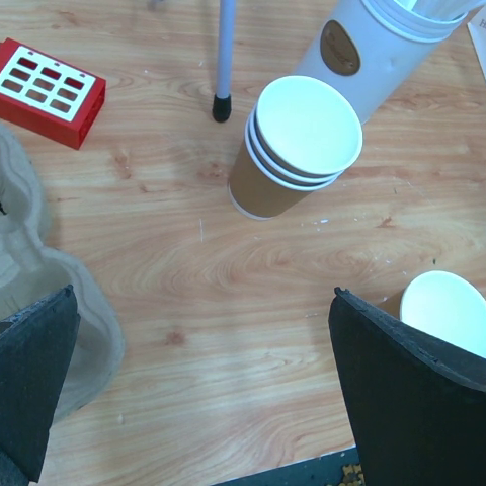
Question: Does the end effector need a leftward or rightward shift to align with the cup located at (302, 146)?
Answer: Right.

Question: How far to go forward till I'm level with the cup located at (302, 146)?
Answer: Around 7.3 in.

